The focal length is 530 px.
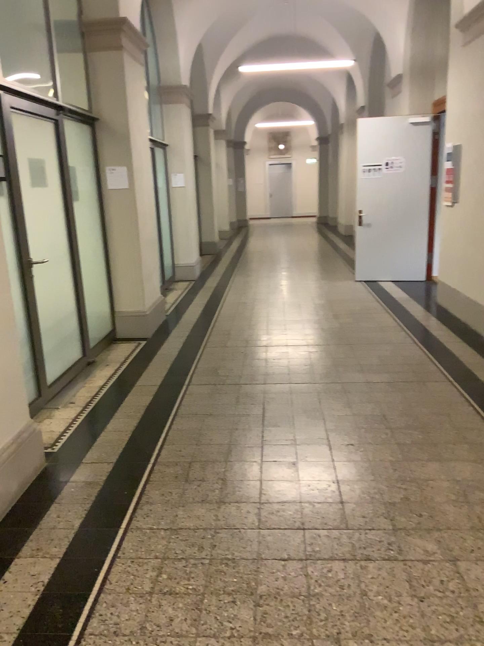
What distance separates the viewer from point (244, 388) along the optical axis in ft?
13.4

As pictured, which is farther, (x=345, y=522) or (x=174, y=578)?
(x=345, y=522)

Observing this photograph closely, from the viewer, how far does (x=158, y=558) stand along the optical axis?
7.38 feet

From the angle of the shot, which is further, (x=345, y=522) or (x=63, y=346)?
(x=63, y=346)

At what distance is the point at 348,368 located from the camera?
4395 mm

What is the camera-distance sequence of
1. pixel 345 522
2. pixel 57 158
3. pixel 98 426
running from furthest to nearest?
pixel 57 158
pixel 98 426
pixel 345 522

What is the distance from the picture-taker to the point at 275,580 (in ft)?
6.90

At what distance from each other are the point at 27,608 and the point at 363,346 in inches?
142

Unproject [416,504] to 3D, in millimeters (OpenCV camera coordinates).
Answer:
(834, 899, 2545)

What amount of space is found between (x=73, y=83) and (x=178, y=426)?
10.2 ft

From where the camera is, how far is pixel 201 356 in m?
4.86

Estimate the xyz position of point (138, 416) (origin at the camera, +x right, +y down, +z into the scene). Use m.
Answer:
(-0.70, 0.69, 3.66)

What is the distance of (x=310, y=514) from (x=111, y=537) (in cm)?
92

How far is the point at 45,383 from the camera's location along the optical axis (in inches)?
155

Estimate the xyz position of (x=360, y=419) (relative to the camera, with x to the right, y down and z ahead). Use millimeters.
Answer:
(779, 670, 3480)

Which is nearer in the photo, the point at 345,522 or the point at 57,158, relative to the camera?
the point at 345,522

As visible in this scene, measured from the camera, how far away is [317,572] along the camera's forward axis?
2.13 metres

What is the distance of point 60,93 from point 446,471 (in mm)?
3958

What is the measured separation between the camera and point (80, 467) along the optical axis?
9.85ft

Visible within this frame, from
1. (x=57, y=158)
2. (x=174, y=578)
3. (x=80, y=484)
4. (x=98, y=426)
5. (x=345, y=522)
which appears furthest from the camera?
(x=57, y=158)

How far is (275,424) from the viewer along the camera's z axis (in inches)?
137

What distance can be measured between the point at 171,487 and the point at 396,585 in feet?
3.99

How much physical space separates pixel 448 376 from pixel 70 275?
318 centimetres
